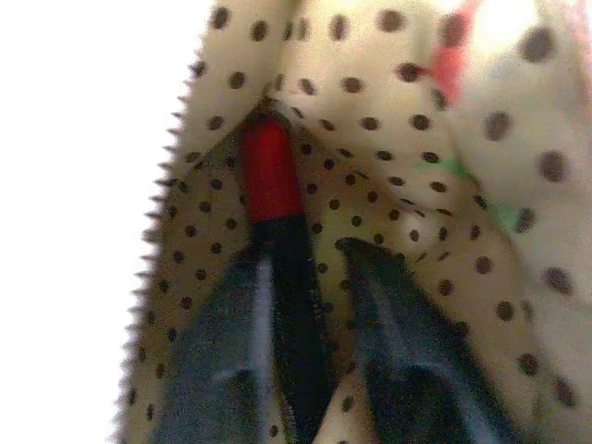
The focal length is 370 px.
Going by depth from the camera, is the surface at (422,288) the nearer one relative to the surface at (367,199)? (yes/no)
Yes.
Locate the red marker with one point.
(271,176)
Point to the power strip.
No power strip visible.
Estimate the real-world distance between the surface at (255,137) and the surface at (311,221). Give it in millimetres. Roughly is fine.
30 millimeters.
